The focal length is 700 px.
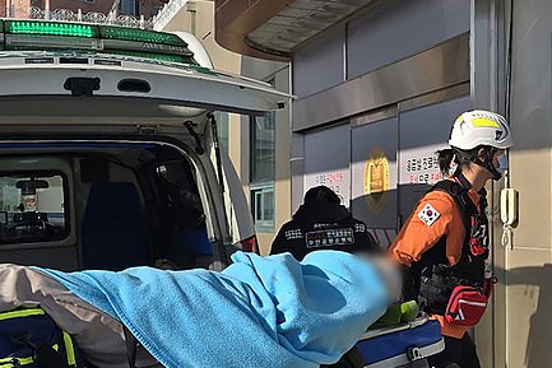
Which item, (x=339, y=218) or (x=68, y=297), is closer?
(x=68, y=297)

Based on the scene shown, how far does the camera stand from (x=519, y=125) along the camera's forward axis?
495 cm

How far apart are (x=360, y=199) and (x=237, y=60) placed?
191 inches

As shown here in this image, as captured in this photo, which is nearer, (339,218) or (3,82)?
(3,82)

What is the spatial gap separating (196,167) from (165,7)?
11957mm

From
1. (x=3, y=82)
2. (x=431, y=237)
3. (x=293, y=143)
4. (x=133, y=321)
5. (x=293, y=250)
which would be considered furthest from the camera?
(x=293, y=143)

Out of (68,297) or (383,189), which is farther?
(383,189)

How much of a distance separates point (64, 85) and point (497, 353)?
3.66 meters

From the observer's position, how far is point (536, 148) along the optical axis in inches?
189

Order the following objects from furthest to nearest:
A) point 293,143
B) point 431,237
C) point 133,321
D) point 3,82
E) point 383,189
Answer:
point 293,143
point 383,189
point 431,237
point 3,82
point 133,321

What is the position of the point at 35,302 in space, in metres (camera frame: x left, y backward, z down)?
(0.66, -1.89, 0.33)

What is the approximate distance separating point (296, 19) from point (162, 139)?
12.3 feet

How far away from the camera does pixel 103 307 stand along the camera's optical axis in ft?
6.32

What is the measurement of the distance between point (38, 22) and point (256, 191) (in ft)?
23.2

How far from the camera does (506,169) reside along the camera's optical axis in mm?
4991

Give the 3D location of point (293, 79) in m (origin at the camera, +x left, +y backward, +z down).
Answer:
(-0.21, -8.42, -1.24)

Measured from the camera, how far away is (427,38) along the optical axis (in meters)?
5.89

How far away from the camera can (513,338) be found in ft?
16.2

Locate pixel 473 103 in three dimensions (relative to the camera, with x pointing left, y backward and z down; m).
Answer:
(-1.39, -5.08, -0.57)

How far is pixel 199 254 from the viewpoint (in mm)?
4236

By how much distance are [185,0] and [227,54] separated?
2.04m

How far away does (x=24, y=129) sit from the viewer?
12.0ft

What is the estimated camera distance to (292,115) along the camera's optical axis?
8467mm
